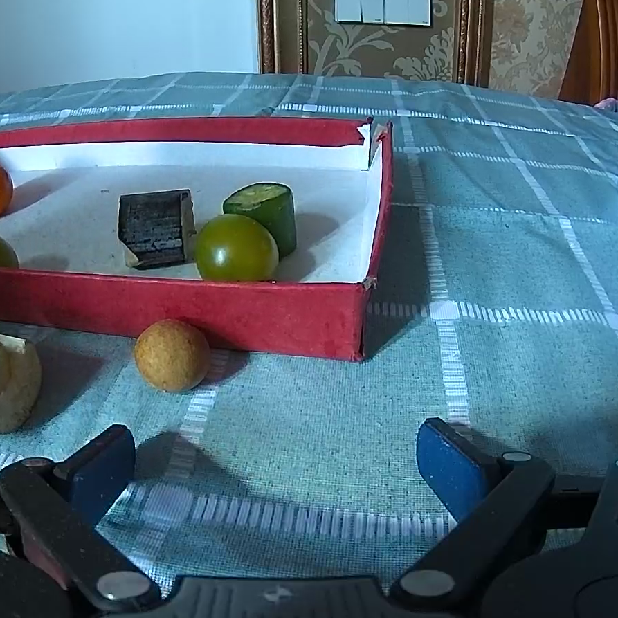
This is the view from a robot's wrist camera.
Q: Depth reading at the small tan fruit at pixel (171,351)?
(A) 7 inches
(B) 3 inches
A: A
Q: The small tan fruit at pixel (171,351) — how wide is it in reality, in inches? Round it.
A: 1 inch
